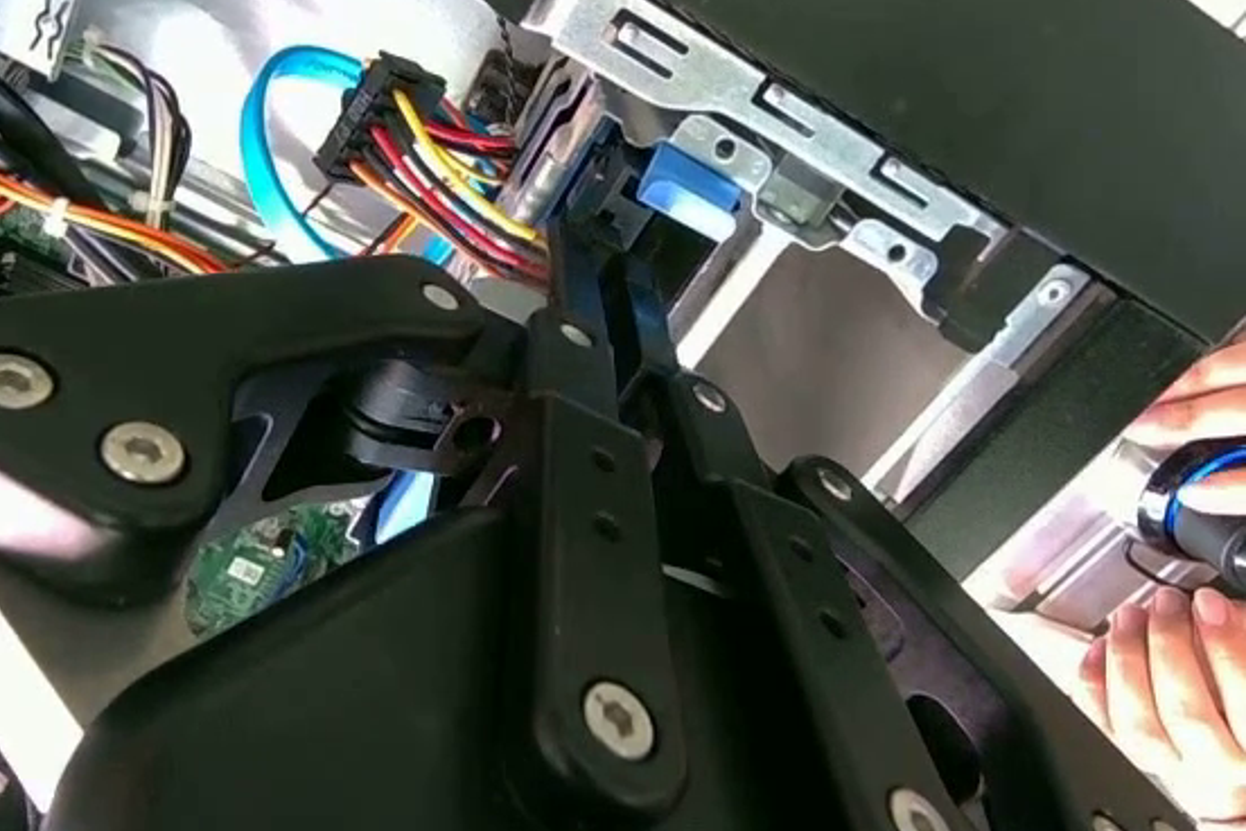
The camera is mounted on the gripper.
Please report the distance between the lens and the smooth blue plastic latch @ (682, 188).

5.7 inches

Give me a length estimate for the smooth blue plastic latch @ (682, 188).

0.6 inches

